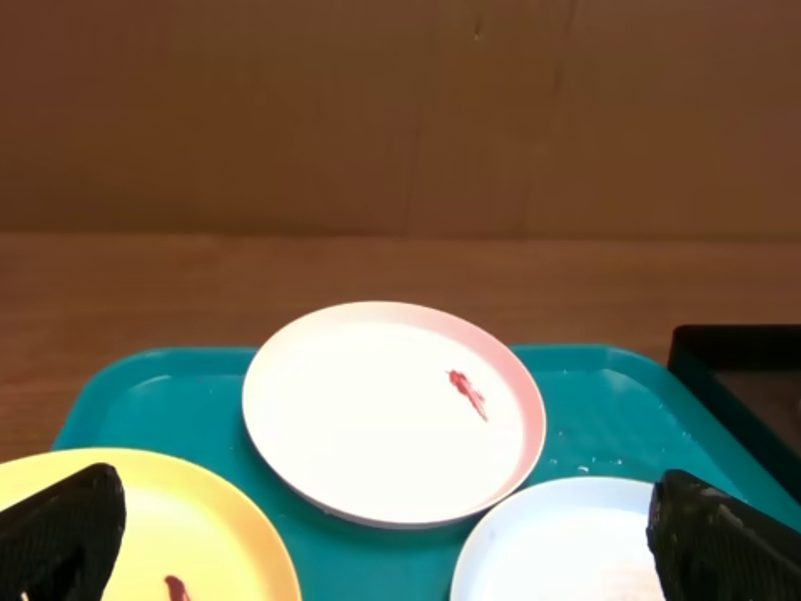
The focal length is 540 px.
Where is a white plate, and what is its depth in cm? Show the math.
Position in the image: (369, 418)
Edges: (242, 414), (544, 414)
Span in the image = 544 - 242 = 302 px
Actual span ≈ 18.2 cm
Depth = focal length · actual span / span in the image = 540 · 18.2 / 302 = 32.5 cm
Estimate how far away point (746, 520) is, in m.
0.073
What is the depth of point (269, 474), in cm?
30.5
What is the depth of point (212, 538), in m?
0.251
